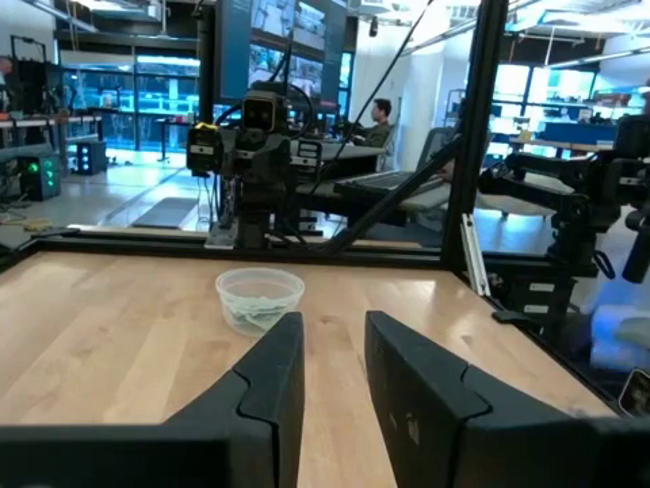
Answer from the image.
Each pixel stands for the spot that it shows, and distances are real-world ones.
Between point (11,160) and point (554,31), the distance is 616.5 centimeters.
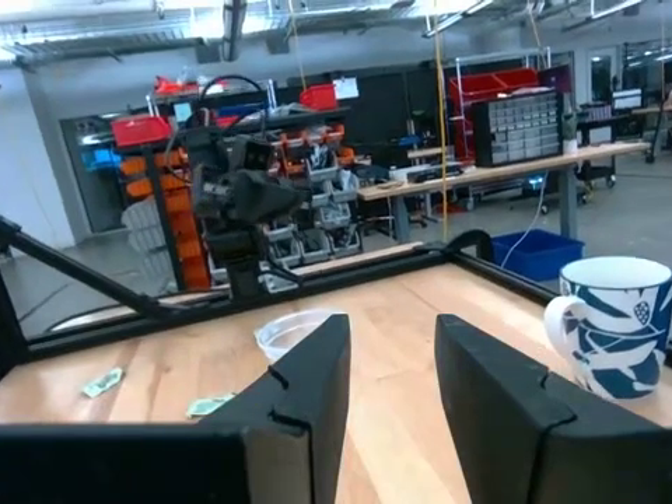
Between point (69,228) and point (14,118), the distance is 121.5 centimeters.
